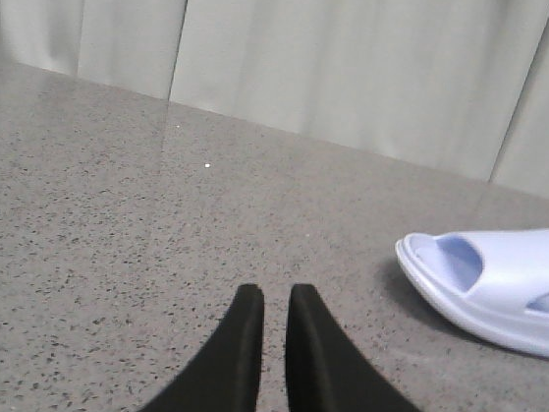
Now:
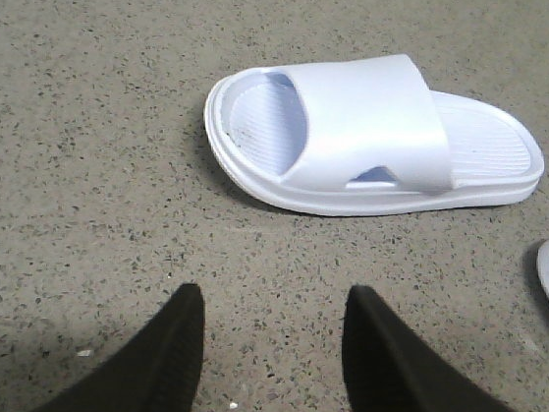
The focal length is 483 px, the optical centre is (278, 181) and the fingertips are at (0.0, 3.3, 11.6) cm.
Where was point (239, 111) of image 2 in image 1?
[422, 254]
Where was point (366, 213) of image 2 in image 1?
[547, 353]
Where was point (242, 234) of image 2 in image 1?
[433, 345]
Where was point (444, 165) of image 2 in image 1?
out of view
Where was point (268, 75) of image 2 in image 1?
[438, 242]
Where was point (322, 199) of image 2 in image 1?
[503, 322]
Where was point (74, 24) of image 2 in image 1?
[293, 211]
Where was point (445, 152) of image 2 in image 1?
out of view
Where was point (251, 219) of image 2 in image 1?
[440, 338]
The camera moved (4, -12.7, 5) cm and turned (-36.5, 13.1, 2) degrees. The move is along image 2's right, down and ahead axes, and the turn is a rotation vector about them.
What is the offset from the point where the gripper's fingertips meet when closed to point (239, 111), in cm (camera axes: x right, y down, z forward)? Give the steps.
In image 1: (422, 254)
Lens distortion: small
With the camera's turn undone = (422, 254) rotated by (36.5, -13.1, -2) degrees = (311, -76)
Parallax in y = -76 - 111 = -187 px
Pixels from centre = -76 - 181 = -257 px
Depth = (focal length * move down - pixels from centre * move ahead) / parallax = (483 * (-12.7) - (-257) * 5) / (-187) = (-6134.1 - (-1285)) / (-187) = -4849.1 / (-187) = 25.9 cm
Right of the camera = (x - centre x) * depth / focal length = (239 - 278) * 25.9 / 483 = -2.1 cm
Down from the camera = (y - centre y) * depth / focal length = (111 - 181) * 25.9 / 483 = -3.8 cm
Offset = (right, down, depth) - fingertips = (-2.1, -3.8, 25.9) - (0.0, 3.3, 11.6) = (-2.1, -7.1, 14.3) cm
Would the fingertips close on that exact spot? no
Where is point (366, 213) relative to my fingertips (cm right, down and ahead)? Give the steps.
In image 1: (547, 353)
Lens distortion: small
With the camera's turn undone = (547, 353) rotated by (36.5, -13.1, -2) degrees = (412, 25)
Parallax in y = 25 - 213 = -188 px
Pixels from centre = 25 - 181 = -156 px
Depth = (focal length * move down - pixels from centre * move ahead) / parallax = (483 * (-12.7) - (-156) * 5) / (-188) = (-6134.1 - (-780)) / (-188) = -5354.1 / (-188) = 28.5 cm
Right of the camera = (x - centre x) * depth / focal length = (366 - 278) * 28.5 / 483 = 5.2 cm
Down from the camera = (y - centre y) * depth / focal length = (213 - 181) * 28.5 / 483 = 1.9 cm
Offset = (right, down, depth) - fingertips = (5.2, 1.9, 28.5) - (0.0, 3.3, 11.6) = (5.2, -1.4, 16.9) cm
Would the fingertips close on that exact spot? no
